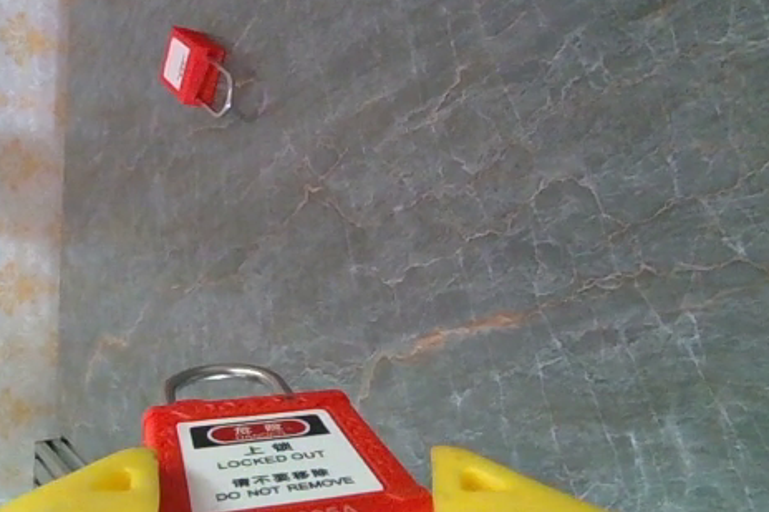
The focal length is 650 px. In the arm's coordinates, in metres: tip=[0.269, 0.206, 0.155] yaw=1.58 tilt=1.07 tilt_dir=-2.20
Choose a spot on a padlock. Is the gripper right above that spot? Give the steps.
Padlock: at (280, 469)
Going straight down, the gripper lands at: (734, 400)
Gap right in the image ≈ 0.004 m
Gap up in the image ≈ 0.004 m
Image right, in the arm's axes = (cos(yaw), sin(yaw)) = (cos(1.58), sin(1.58)) = (-0.009, 1.000)
Image up, in the arm's axes = (-sin(yaw), cos(yaw)) = (-1.000, -0.009)
Move = gap right × image right + gap up × image up = 0.004 × (-0.009, 1.000) + 0.004 × (-1.000, -0.009) = (-0.004, 0.004) m
Target = tip + move = (0.269, 0.206) + (-0.004, 0.004) = (0.265, 0.210) m
Distance to move = √((-0.004)² + 0.004²) = 0.006 m
Lined up (within 0.02 m)? 0.006 < 0.02, so yes
